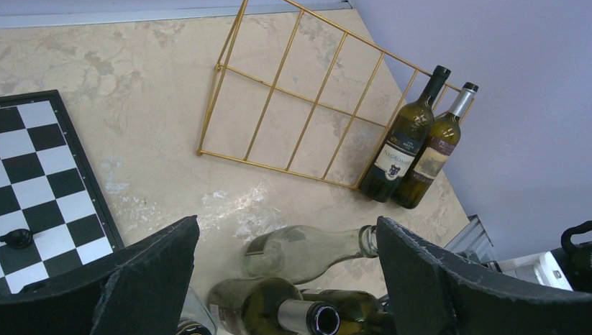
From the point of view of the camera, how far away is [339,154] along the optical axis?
2.305 ft

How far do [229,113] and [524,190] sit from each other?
72.7 cm

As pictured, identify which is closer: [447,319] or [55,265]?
[447,319]

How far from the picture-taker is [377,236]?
14.6 cm

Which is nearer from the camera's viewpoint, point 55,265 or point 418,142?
point 55,265

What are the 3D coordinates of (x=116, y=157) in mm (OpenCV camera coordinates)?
(-279, -15, 484)

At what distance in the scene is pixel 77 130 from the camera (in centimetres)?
47.1

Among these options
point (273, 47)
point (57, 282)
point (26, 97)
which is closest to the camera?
point (57, 282)

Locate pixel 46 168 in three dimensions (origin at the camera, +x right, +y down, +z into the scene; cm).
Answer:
(-33.7, 0.2, 42.1)

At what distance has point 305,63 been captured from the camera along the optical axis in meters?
0.741

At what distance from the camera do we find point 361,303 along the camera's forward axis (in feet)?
1.212

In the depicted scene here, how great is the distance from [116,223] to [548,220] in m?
0.916

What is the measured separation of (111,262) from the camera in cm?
8.8

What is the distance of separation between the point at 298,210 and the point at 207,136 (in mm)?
220

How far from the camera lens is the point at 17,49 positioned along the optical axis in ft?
1.539

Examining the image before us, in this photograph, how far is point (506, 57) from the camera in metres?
0.683

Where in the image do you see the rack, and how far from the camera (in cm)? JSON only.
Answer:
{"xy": [296, 103], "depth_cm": 68.8}

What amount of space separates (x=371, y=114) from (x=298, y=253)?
515 mm
